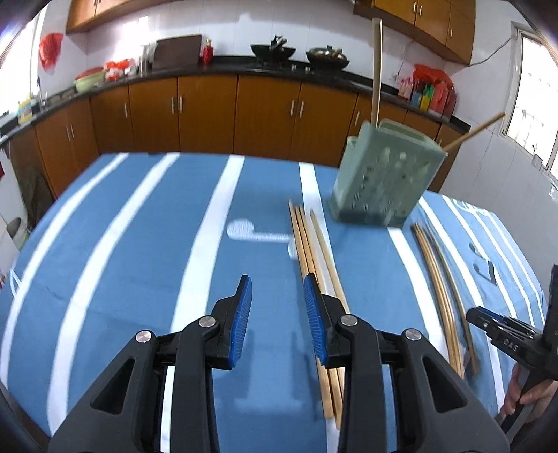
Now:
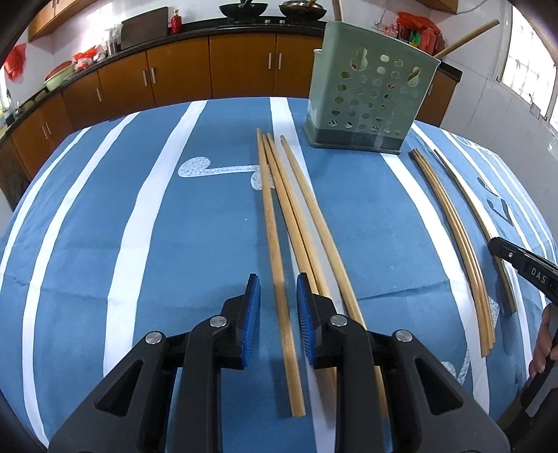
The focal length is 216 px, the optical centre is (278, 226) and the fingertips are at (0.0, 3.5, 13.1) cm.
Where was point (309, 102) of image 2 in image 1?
[336, 182]
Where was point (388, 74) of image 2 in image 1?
[403, 168]
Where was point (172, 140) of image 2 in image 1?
[217, 196]
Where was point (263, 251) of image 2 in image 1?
[296, 311]
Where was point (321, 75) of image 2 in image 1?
[350, 165]
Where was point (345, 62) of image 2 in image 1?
[371, 159]
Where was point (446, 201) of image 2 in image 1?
[434, 271]
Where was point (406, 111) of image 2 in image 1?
[412, 195]
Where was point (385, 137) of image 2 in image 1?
[393, 216]
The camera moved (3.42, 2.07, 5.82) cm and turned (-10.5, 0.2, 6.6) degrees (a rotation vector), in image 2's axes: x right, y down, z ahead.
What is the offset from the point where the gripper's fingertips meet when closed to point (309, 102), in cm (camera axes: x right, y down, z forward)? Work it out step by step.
In image 1: (336, 182)
Lens distortion: too large to triangulate
Depth ≈ 22.3 cm
Right of the camera ≈ 3.7 cm
Down from the camera ≈ -14.6 cm
Offset = (right, down, depth) − fingertips = (3.7, -14.6, 22.3) − (0.0, 3.5, 13.1) = (3.7, -18.1, 9.2) cm
Would closing now pinch that exact spot? no
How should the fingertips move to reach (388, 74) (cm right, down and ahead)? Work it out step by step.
In image 1: (403, 168)
Lens distortion: too large to triangulate
Depth ≈ 15.4 cm
Right of the camera ≈ 11.0 cm
Down from the camera ≈ -15.1 cm
Offset = (right, down, depth) − fingertips = (11.0, -15.1, 15.4) − (0.0, 3.5, 13.1) = (11.0, -18.6, 2.3) cm
Would closing now pinch that exact spot? no
